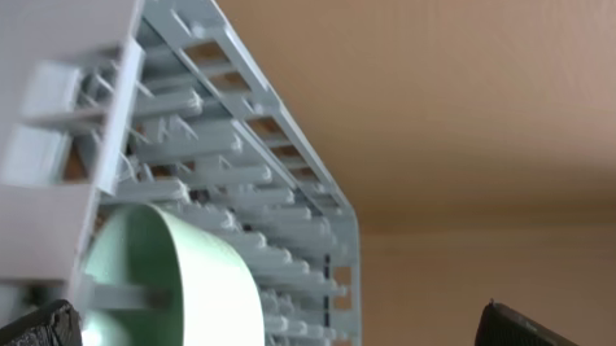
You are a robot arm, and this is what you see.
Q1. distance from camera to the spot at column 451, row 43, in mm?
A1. approx. 317mm

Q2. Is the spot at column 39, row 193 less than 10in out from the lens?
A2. yes

